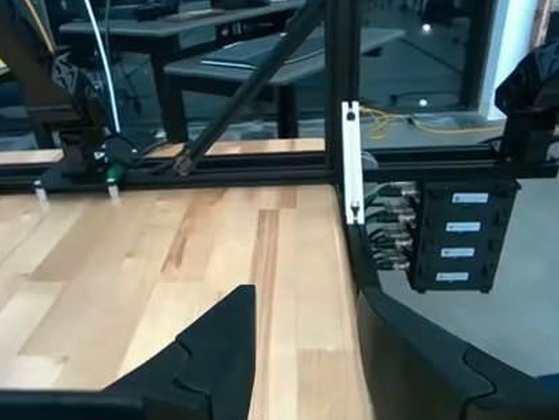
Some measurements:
The spot at pixel (x=47, y=282) is at a depth of 0.443m.
The distance from the spot at pixel (x=502, y=219) to the spot at pixel (x=90, y=177) is 0.568m.
From where the picture was taken, the spot at pixel (x=548, y=327) is about 1.461m away.
The spot at pixel (x=502, y=219) lies at roughly 0.606m from the camera.
In this image, the depth of the spot at pixel (x=394, y=174) is roughly 0.600m.
